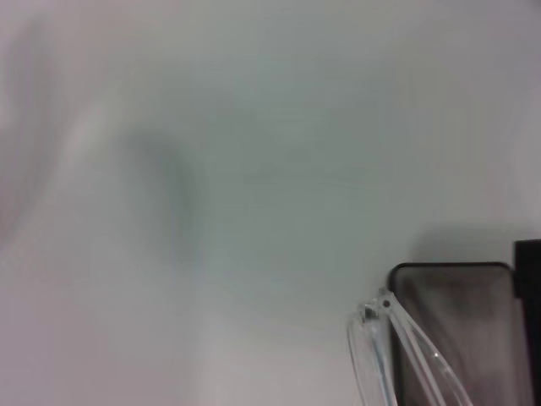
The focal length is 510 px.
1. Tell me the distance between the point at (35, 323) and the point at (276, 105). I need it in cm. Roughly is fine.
Around 19 centimetres.
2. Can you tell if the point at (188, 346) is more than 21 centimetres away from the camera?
yep
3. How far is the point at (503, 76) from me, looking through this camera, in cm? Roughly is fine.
Its depth is about 33 centimetres.
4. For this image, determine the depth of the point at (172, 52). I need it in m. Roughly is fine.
The depth is 0.34 metres.
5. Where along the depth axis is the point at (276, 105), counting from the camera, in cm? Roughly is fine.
It's roughly 33 centimetres from the lens.
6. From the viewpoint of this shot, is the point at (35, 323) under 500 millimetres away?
yep
